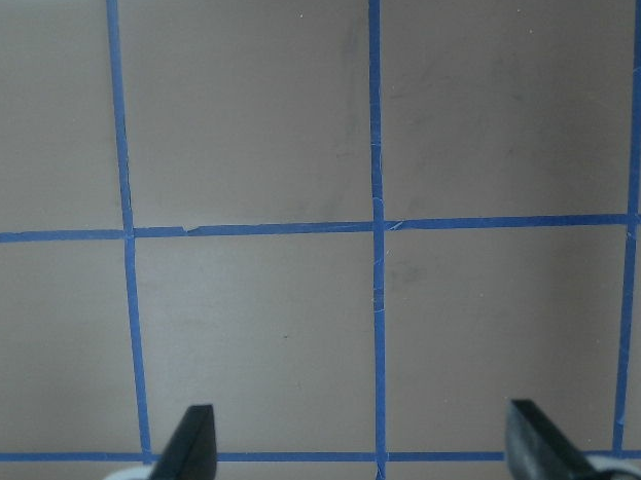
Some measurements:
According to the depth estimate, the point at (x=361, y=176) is forty-five centimetres from the camera.
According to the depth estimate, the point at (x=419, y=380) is forty-eight centimetres from the camera.
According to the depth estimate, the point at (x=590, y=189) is forty-four centimetres from the camera.
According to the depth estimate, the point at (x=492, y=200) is forty-five centimetres from the camera.
